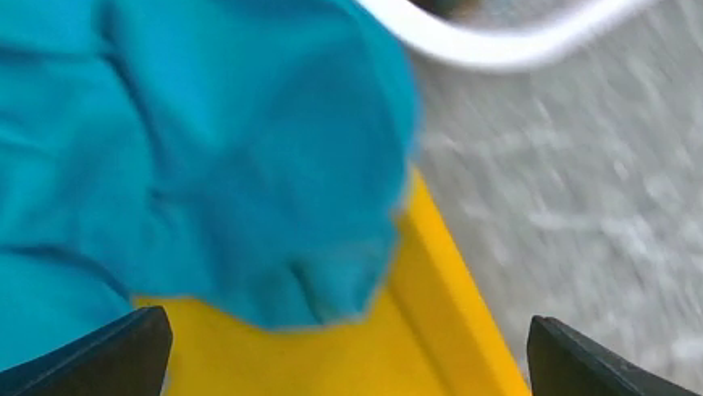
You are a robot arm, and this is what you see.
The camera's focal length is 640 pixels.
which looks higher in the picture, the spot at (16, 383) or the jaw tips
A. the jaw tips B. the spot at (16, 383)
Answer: A. the jaw tips
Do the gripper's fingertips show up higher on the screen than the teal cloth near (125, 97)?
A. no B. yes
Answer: A. no
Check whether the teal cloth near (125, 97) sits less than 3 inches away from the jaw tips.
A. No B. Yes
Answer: A. No
